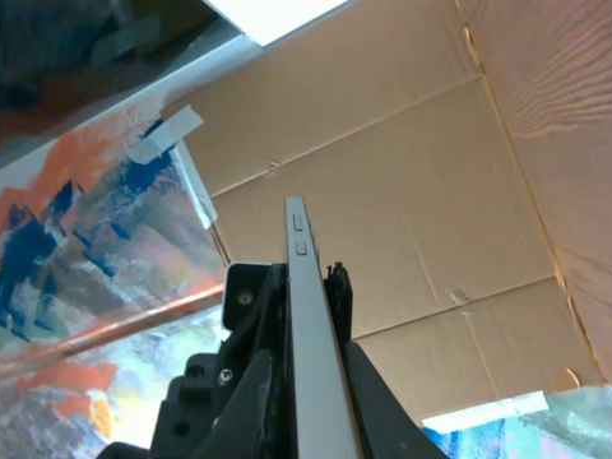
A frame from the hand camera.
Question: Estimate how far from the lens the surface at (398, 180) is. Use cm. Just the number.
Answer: 78.9

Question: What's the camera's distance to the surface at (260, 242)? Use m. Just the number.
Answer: 0.875

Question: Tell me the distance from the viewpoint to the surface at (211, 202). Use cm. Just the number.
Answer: 88.6

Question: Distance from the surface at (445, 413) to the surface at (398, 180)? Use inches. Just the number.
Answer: 19.0

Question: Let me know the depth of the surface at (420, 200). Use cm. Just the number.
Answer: 78.6

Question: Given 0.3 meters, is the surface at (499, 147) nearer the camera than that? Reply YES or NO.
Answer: NO

